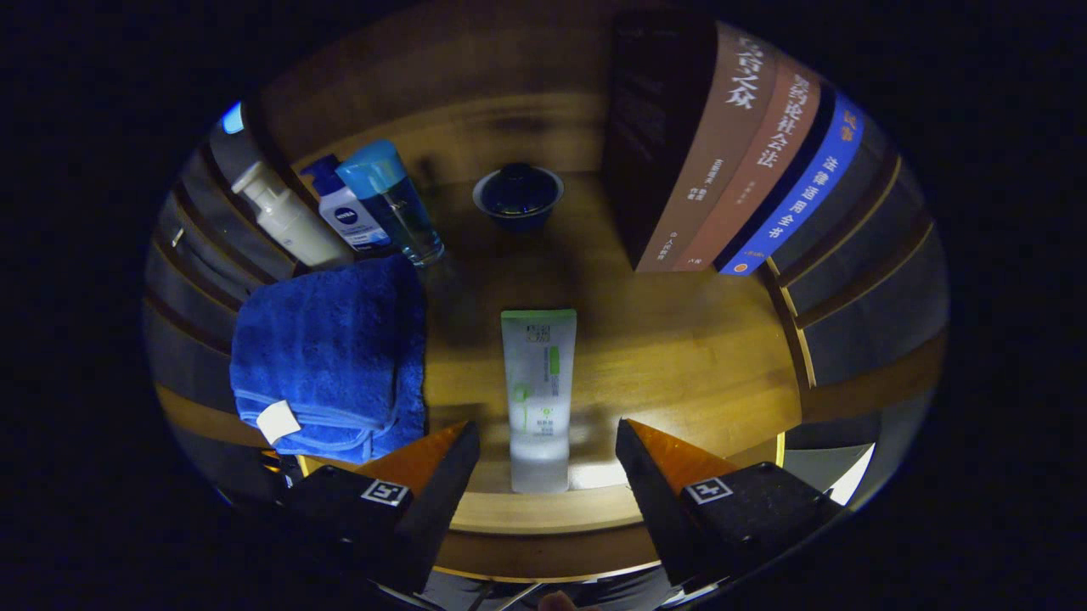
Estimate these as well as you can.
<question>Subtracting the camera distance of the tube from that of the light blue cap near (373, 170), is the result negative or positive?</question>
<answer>negative</answer>
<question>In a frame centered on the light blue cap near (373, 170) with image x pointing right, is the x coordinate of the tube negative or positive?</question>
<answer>positive</answer>
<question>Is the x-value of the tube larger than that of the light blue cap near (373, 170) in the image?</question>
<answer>yes</answer>
